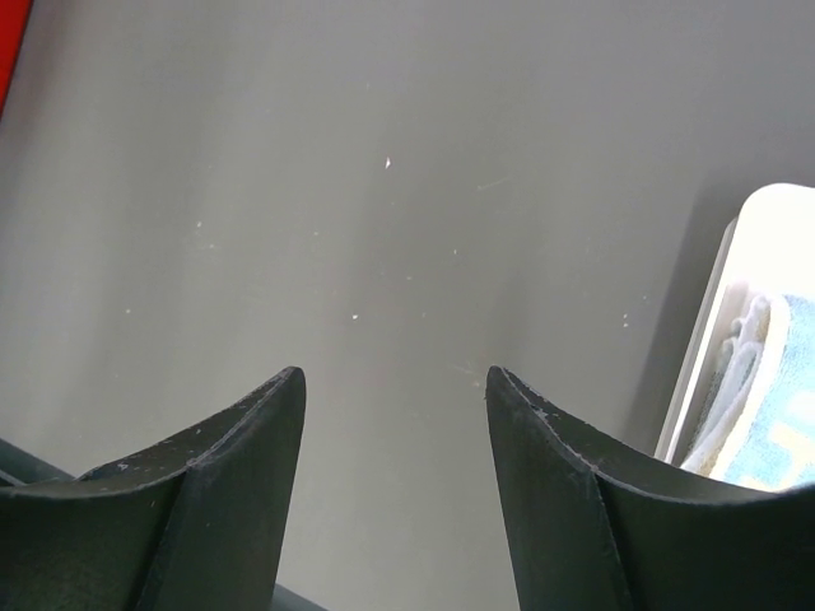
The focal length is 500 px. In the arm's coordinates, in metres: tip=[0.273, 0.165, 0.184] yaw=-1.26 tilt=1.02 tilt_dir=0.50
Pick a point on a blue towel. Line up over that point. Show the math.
Blue towel: pixel (768, 451)
Going straight down, the gripper lands at: (478, 374)
Error right in the picture ≈ 0.131 m
Error up in the picture ≈ -0.031 m
Picture right, in the arm's axes = (cos(yaw), sin(yaw)) = (cos(-1.26), sin(-1.26)) = (0.306, -0.952)
Picture up, in the arm's axes = (-sin(yaw), cos(yaw)) = (0.952, 0.306)
Move = error right × picture right + error up × picture up = 0.131 × (0.306, -0.952) + (-0.031) × (0.952, 0.306) = (0.011, -0.134) m
Target = tip + move = (0.273, 0.165) + (0.011, -0.134) = (0.284, 0.031) m
Length of the move = √(0.011² + (-0.134)²) = 0.134 m
Lined up to begin with (within 0.02 m)? 0.134 ≥ 0.02, so no
